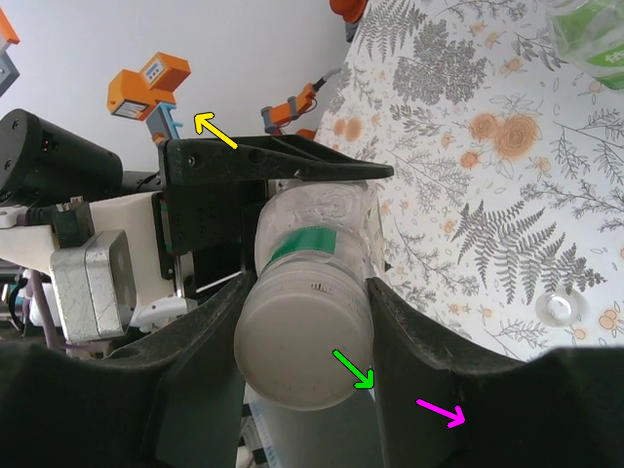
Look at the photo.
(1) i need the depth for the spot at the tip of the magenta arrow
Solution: 56 millimetres
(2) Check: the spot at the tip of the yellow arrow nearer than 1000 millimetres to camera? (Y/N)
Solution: Y
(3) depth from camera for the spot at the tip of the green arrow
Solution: 555 millimetres
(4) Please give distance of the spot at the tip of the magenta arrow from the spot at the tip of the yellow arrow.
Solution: 710 millimetres
